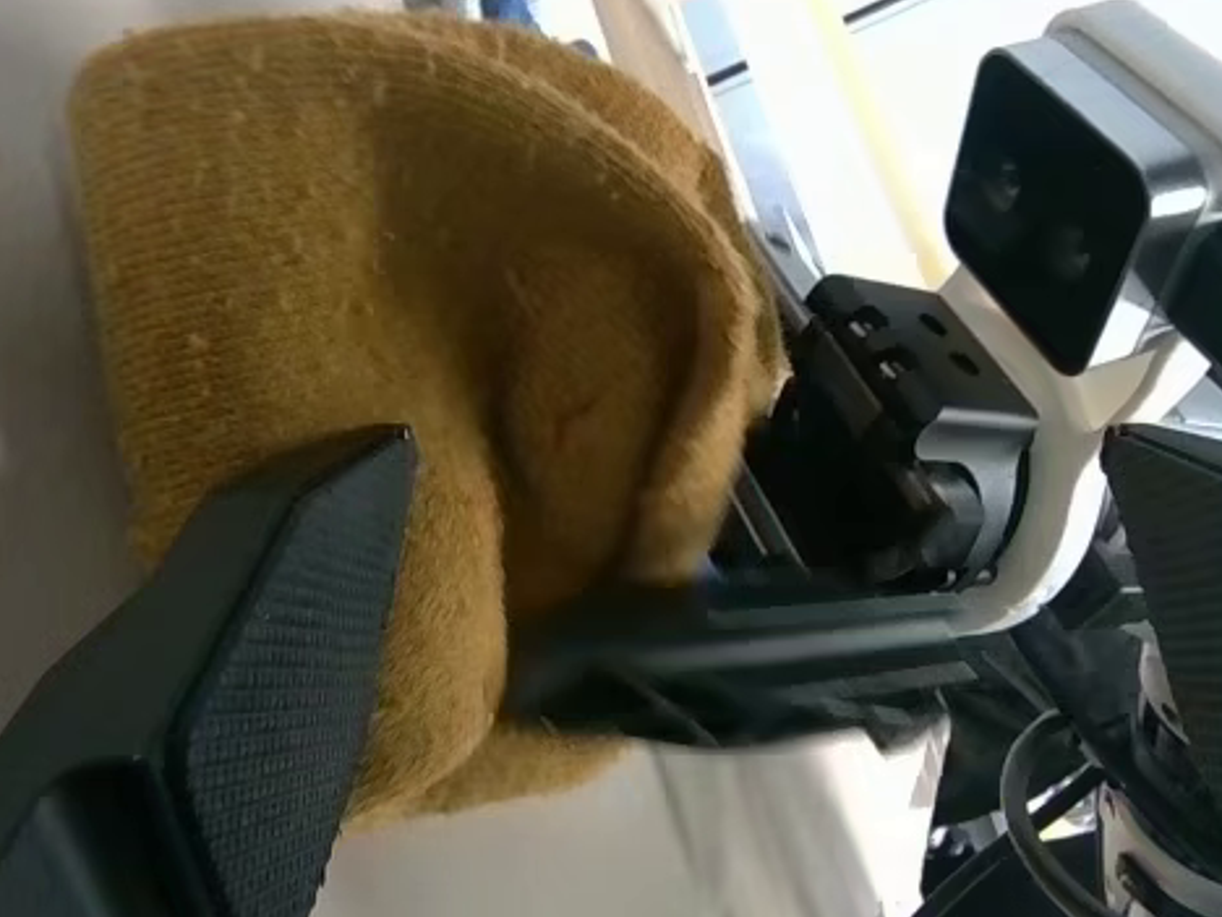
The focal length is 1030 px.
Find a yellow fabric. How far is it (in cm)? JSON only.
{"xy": [437, 223], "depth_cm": 10.7}
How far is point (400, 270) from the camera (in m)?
0.107
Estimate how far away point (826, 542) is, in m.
0.168
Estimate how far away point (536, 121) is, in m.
0.103
